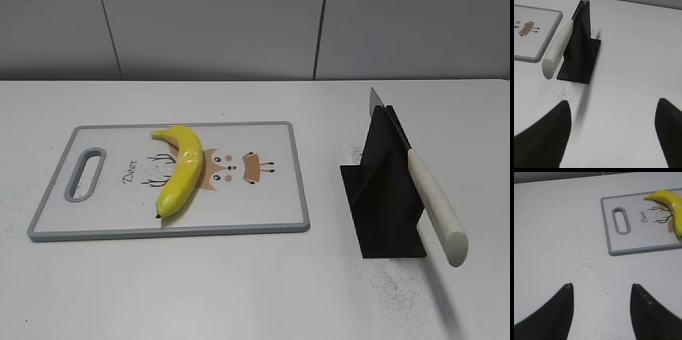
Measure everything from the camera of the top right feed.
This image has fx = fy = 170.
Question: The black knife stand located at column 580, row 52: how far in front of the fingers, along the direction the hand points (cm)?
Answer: Estimated 28.9 centimetres.

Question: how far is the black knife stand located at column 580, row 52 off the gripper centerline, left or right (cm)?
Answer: Best guess: 7.4 centimetres left.

